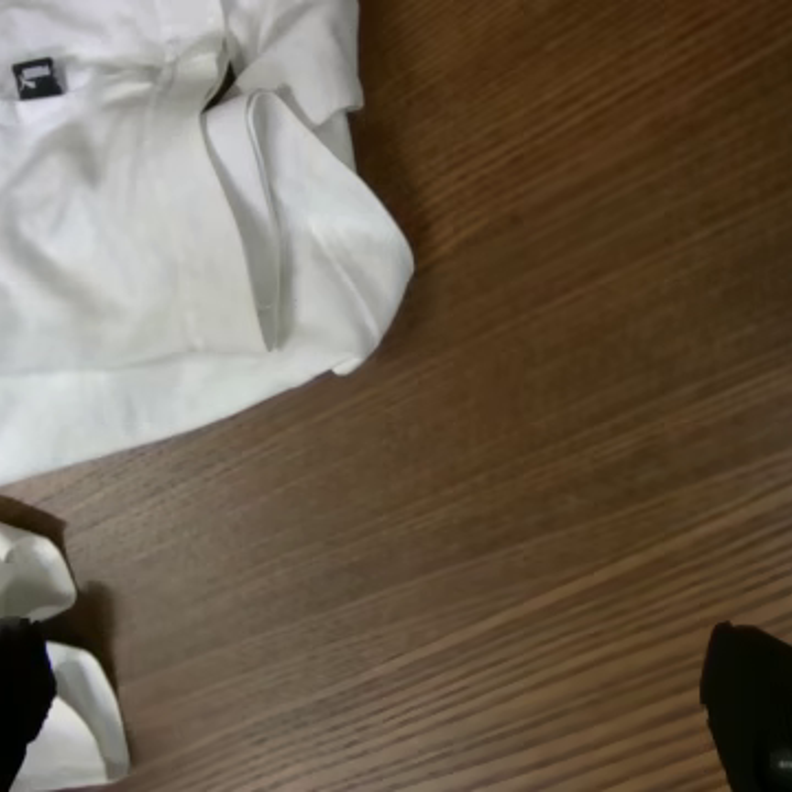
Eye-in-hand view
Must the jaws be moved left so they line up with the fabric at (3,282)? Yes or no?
yes
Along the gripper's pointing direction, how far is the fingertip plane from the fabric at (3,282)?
around 20.0 centimeters
